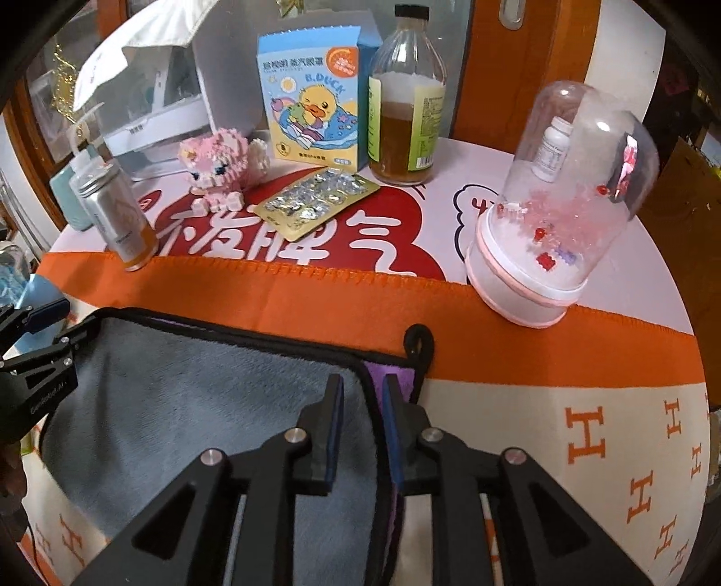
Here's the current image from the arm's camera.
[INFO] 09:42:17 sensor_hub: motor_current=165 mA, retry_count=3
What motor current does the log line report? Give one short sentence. The log line reports a motor current of 165 mA.
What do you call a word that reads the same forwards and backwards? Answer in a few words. A palindrome
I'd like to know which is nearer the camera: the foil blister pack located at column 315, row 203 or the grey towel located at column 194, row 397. the grey towel
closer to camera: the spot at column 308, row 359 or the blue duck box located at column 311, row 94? the spot at column 308, row 359
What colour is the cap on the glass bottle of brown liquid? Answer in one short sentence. The bottle's cap is black.
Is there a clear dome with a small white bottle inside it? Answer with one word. Yes
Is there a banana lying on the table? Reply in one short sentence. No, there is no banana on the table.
